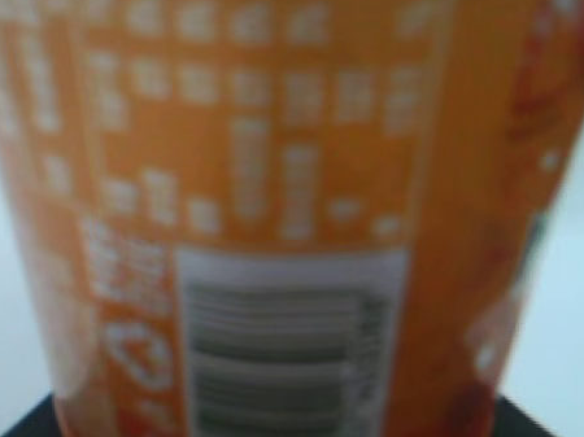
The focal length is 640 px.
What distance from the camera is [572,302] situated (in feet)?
0.794

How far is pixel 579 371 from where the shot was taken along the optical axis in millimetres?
216

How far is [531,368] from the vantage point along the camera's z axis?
21.6cm

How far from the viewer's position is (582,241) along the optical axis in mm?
270

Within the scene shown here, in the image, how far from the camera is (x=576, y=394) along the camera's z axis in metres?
0.208

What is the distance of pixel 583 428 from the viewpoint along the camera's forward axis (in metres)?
0.198

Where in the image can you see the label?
[269,206]
